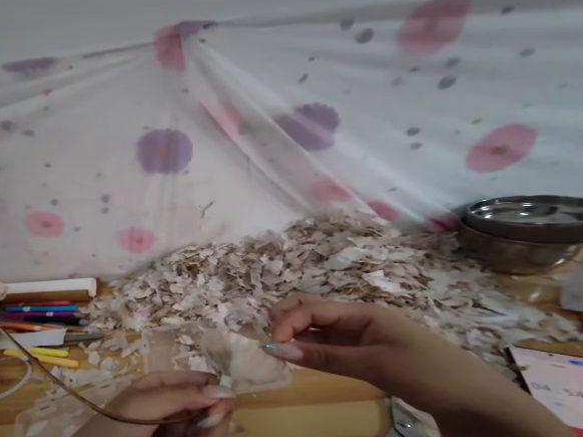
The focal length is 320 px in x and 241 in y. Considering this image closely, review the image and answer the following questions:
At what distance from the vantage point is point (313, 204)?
0.637 meters

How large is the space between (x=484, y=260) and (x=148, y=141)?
2.102ft

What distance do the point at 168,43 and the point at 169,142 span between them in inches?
6.25

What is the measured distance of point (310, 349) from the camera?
0.196 metres

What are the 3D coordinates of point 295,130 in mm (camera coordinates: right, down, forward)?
(-3, -170, 524)

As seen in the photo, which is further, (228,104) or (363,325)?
(228,104)

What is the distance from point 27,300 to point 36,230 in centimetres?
19.3

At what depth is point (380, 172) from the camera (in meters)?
0.640

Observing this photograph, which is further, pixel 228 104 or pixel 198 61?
pixel 228 104

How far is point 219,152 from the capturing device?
519mm

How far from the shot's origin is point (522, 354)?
0.500m

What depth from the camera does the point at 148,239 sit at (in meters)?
0.556

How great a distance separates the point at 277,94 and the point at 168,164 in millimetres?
199

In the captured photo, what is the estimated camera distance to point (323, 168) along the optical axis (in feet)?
1.857

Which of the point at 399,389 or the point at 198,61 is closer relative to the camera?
the point at 399,389

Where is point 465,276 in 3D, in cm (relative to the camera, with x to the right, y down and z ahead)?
(25.3, 12.7, 63.1)

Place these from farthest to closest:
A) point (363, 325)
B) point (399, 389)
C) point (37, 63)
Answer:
point (37, 63) → point (363, 325) → point (399, 389)

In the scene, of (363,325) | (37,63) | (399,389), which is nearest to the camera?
(399,389)

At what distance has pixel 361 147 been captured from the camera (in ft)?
1.992

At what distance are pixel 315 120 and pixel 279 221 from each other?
22.4cm

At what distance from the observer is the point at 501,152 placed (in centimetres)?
69.5

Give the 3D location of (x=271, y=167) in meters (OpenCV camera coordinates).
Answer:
(-0.037, -0.110, 0.557)

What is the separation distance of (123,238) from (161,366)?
12.14 inches
